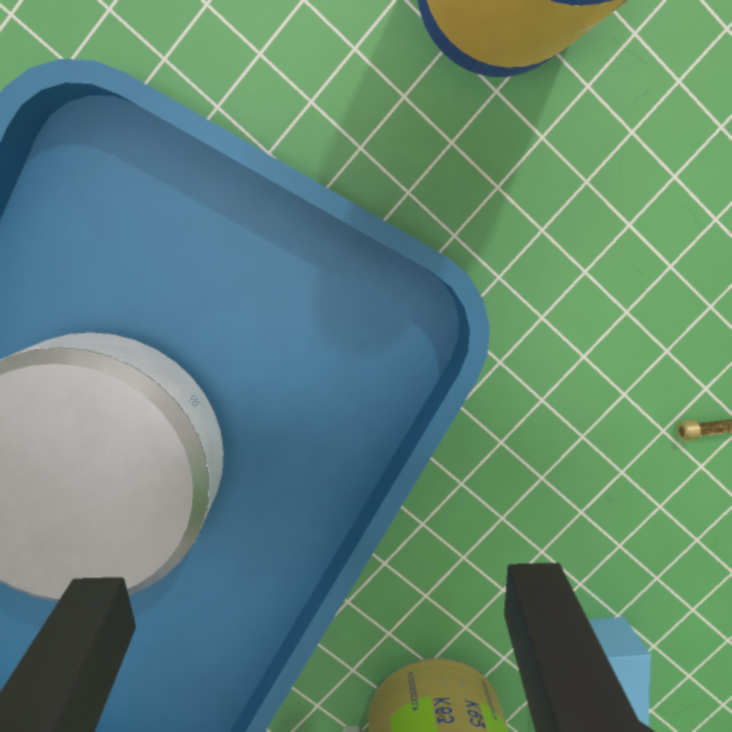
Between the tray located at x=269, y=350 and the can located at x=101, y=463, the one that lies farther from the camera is the tray.
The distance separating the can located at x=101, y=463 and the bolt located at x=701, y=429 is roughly 20.7 centimetres.
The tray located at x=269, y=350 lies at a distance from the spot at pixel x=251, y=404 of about 2.1 centimetres.
